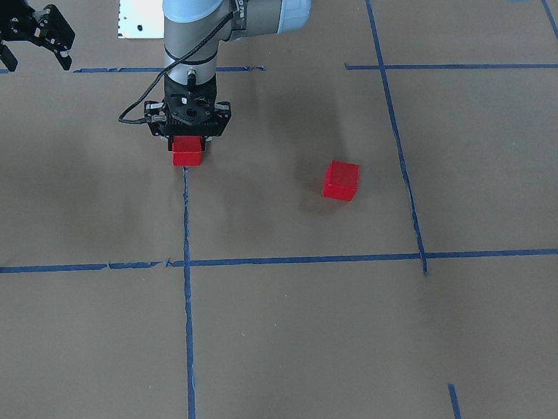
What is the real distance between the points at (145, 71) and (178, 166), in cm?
22.7
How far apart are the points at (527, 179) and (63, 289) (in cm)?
84.5
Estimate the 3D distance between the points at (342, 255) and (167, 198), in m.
0.317
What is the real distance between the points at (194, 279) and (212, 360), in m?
0.132
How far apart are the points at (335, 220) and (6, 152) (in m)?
0.600
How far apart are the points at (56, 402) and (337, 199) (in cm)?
55.7
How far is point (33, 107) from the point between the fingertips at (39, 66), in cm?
19.9
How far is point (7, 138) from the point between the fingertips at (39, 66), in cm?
21.3
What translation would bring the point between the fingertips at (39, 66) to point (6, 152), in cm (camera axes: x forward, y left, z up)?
14.4, 11.2, -11.5
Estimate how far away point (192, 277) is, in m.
0.825
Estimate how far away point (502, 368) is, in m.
0.785
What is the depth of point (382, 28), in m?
1.064
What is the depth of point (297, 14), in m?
0.665
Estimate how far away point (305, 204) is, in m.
0.888
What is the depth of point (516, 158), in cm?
95.1
